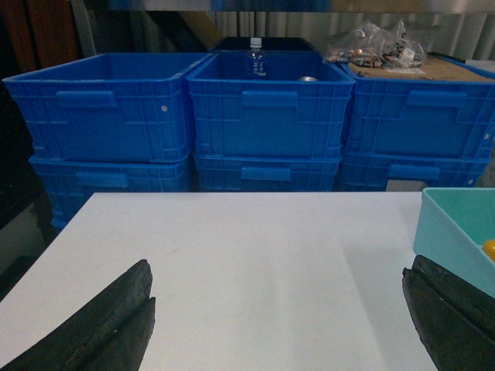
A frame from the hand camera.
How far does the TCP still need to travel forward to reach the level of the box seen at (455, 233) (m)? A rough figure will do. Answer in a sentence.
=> In the pointing direction, the distance still to close between the jaws and the box seen at (455, 233) is 0.21 m.
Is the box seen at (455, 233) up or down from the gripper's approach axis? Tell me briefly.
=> Move down.
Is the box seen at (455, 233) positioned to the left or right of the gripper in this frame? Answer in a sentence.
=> Compared with the jaws, the box seen at (455, 233) is off to the right.
